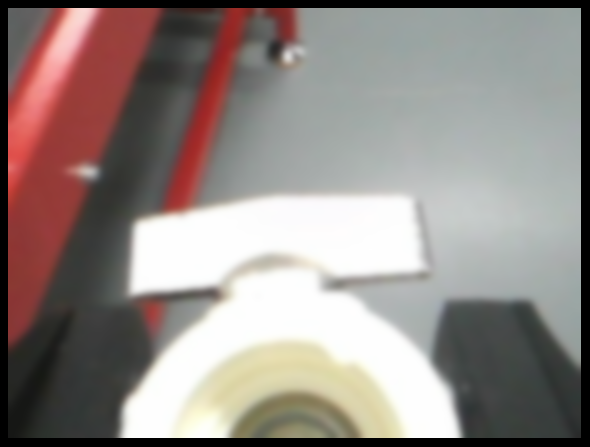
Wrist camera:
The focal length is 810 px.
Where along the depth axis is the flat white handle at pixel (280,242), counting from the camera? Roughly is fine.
Estimated at 21 cm.
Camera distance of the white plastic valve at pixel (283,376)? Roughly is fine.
13 cm from the camera.
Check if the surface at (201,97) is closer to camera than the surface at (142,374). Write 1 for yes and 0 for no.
0
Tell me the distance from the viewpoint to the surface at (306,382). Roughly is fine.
13 cm.
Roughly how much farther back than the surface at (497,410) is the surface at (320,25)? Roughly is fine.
157 cm.
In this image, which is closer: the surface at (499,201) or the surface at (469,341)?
The surface at (469,341) is closest.
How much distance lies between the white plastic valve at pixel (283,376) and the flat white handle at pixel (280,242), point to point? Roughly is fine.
About 8 cm apart.
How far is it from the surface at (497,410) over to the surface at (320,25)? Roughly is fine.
approx 163 cm
